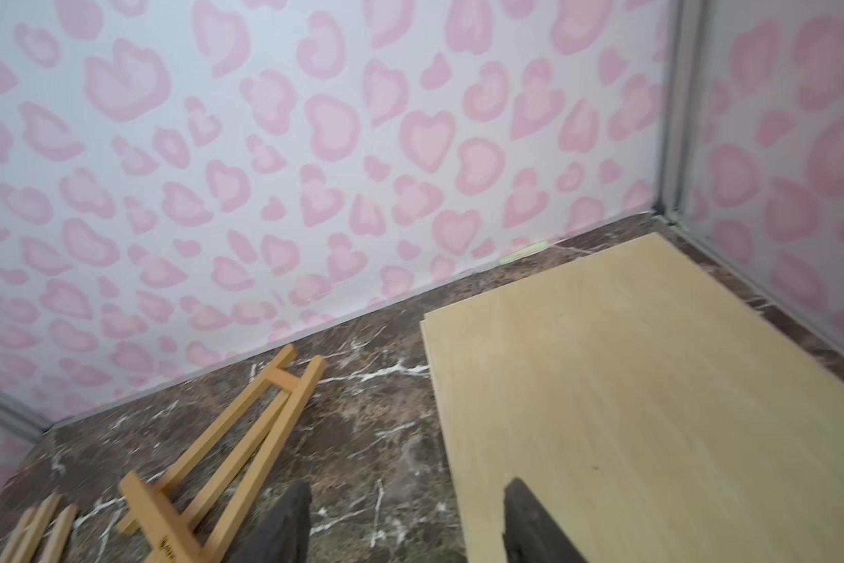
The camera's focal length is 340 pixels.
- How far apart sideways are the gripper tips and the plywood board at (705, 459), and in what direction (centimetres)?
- From here, 22.4 cm right.
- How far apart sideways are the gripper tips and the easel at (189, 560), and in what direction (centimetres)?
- From here, 19.6 cm left.
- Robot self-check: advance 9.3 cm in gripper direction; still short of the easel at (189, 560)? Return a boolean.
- True
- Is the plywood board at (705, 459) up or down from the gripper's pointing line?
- Move down.
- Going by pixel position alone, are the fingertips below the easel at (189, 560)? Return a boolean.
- False.
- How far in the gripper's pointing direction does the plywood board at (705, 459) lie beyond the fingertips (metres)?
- 0.119 m more.
